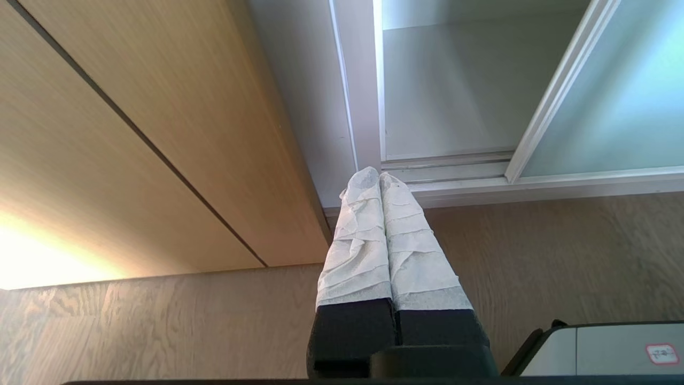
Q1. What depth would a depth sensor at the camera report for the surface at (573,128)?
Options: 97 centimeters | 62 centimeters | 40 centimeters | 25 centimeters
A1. 62 centimeters

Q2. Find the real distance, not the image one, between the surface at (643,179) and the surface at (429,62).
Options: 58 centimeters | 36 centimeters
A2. 58 centimeters

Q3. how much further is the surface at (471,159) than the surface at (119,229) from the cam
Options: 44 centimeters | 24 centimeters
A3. 24 centimeters

